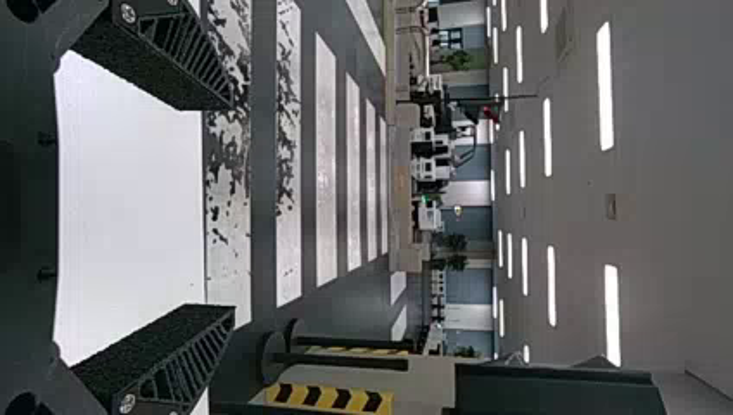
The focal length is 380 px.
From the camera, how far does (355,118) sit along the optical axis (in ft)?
14.857

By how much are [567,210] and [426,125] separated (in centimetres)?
465.2

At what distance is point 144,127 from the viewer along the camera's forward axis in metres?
0.565

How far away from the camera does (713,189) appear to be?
223.4cm

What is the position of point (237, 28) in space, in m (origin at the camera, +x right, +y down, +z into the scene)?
(-0.758, -0.999, 2.099)

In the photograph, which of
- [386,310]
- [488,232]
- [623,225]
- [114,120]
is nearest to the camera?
[114,120]

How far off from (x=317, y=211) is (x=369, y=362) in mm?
1433

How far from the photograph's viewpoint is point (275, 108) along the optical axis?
2.535 m

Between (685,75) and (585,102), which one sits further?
(585,102)

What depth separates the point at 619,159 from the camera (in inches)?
137.14

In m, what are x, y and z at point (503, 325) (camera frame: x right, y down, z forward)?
(3.927, 3.590, 11.178)

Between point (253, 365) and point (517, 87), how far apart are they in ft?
27.060

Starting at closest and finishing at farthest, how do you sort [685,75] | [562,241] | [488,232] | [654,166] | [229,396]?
1. [229,396]
2. [685,75]
3. [654,166]
4. [562,241]
5. [488,232]

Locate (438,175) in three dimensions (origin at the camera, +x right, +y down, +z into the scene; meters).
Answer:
(1.699, -0.785, 9.714)

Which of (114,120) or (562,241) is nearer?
(114,120)

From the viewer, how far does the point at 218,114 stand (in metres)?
1.927

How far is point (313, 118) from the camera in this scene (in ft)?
10.563

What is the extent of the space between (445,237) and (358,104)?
32.003ft

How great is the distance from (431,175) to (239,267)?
7592 millimetres

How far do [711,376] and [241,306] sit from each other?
9.292 feet

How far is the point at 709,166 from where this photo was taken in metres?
2.266

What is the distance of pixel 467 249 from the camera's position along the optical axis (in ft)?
44.597

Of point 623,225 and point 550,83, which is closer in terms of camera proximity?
point 623,225
